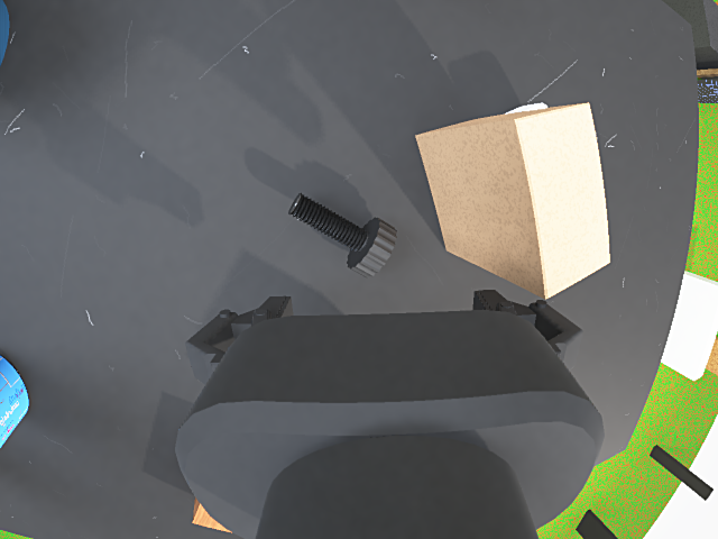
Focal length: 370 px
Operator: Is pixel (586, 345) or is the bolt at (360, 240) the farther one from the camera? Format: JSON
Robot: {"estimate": "pixel (586, 345)"}
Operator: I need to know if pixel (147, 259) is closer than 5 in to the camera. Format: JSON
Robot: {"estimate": false}
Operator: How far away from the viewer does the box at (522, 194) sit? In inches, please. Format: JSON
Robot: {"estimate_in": 4.8}
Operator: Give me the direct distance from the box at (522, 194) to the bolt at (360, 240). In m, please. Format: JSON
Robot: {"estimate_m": 0.081}
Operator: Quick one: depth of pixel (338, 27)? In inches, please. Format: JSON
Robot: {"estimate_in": 6.4}
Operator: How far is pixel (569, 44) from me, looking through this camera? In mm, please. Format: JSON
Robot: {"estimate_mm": 195}
